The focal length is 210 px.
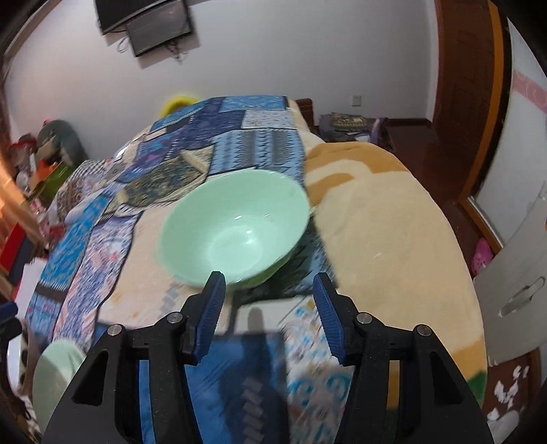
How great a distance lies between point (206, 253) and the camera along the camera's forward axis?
0.733ft

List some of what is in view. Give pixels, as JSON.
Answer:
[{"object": "wall screen", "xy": [147, 23]}, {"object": "wooden door", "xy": [467, 112]}]

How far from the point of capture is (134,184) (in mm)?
394

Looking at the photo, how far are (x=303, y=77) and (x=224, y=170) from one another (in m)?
1.250

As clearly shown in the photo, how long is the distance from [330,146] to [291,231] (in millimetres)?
141

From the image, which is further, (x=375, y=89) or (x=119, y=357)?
(x=375, y=89)

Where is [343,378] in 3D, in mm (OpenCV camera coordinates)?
(49, 99, 105)

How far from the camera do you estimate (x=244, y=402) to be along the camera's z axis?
11.0 centimetres

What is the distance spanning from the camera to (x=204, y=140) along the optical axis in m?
0.448

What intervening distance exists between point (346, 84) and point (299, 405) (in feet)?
5.598

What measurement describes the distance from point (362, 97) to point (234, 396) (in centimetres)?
180.0

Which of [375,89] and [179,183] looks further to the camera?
[375,89]

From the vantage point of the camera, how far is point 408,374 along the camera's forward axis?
5.1cm

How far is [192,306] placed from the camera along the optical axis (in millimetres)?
84

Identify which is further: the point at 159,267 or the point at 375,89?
the point at 375,89

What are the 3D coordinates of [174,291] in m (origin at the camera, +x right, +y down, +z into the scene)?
(-0.094, 0.065, 0.191)

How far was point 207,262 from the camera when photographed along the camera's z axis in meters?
0.215

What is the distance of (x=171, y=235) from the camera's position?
0.201 meters
